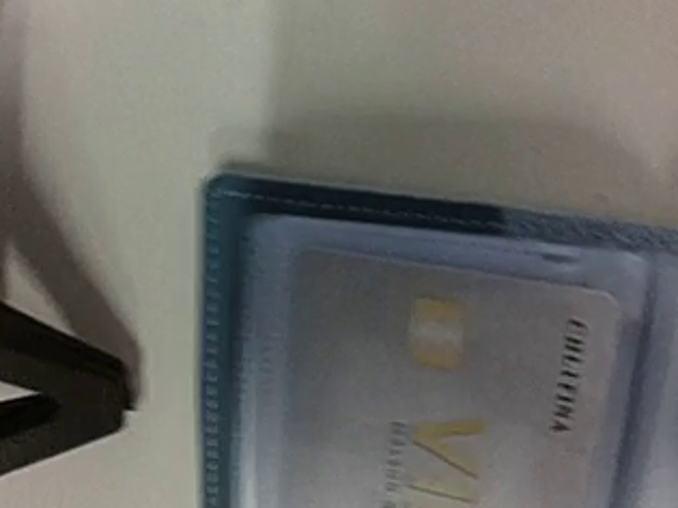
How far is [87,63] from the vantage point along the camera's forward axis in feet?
0.521

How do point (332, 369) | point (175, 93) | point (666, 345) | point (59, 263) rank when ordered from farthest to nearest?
1. point (59, 263)
2. point (175, 93)
3. point (332, 369)
4. point (666, 345)

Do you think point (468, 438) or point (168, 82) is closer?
point (468, 438)

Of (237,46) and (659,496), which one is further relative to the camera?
(237,46)

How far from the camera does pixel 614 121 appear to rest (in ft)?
0.364

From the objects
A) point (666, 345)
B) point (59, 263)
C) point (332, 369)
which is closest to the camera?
point (666, 345)

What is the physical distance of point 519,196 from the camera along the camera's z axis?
12.0cm

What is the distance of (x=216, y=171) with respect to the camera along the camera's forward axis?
0.481ft

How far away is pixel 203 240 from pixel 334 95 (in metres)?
0.040

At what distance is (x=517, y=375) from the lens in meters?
0.112

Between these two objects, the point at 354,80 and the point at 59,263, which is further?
the point at 59,263

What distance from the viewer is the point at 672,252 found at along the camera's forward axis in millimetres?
102

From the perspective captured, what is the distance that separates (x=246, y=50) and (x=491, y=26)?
0.160 ft

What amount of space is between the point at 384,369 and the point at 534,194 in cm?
3.8

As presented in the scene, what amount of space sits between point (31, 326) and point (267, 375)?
0.057m

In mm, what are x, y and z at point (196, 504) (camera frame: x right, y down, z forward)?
(-33, 58, 164)

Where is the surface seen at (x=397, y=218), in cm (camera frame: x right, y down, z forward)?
(1.0, -0.6, 12.3)

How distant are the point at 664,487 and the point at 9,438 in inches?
5.19

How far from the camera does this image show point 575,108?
0.114 meters

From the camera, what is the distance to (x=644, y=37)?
0.106 m

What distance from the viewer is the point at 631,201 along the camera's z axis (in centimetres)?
11.2

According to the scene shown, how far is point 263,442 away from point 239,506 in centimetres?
2.0

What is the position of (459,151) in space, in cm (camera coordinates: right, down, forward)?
(2.0, -1.7, 12.4)
